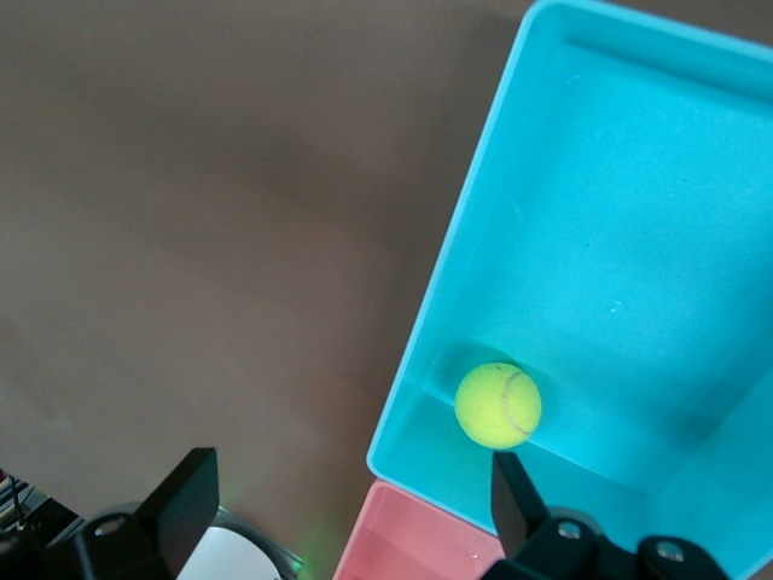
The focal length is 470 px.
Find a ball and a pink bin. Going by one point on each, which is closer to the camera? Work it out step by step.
Ball: at (499, 404), depth ≈ 34.2 cm
Pink bin: at (412, 537), depth ≈ 51.3 cm
Comparison: 34.2 < 51.3
Closer to the camera: ball
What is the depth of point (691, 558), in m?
0.093
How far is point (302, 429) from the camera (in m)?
0.510
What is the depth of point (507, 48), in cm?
29.2
